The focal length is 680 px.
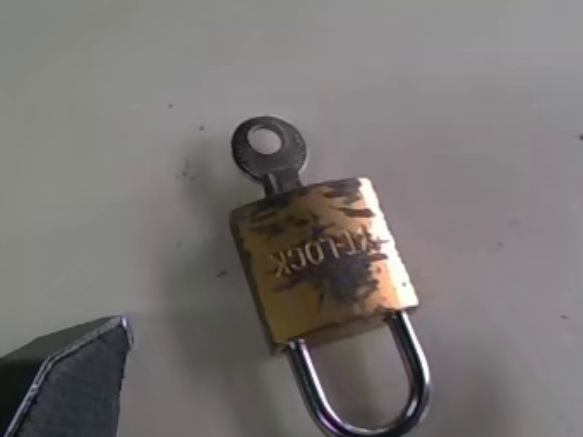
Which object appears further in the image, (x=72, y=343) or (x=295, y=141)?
(x=295, y=141)

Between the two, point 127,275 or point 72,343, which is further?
point 127,275

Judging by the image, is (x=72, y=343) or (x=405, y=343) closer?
(x=72, y=343)

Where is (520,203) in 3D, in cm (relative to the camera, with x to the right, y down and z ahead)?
(4.4, -0.3, 12.9)

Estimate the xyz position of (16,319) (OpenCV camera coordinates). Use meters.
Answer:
(-0.046, 0.017, 0.112)

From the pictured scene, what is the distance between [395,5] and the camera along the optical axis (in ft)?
0.490

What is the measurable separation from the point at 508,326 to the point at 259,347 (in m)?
0.043

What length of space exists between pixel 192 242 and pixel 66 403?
0.160 ft

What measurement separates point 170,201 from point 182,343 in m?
0.027

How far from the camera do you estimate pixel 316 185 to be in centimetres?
11.0

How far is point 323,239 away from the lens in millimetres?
105

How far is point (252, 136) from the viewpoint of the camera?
0.408ft

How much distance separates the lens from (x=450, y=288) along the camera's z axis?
0.119m

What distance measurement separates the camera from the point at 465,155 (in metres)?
0.133

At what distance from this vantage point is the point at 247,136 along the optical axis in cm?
12.3

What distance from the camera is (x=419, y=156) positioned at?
131 millimetres

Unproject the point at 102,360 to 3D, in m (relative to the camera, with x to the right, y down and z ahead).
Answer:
(-0.025, 0.019, 0.088)

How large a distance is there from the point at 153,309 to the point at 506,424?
62 mm

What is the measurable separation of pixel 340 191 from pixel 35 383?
0.057 meters

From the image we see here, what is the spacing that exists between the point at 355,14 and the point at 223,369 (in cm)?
8.1

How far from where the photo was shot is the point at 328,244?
0.105 metres
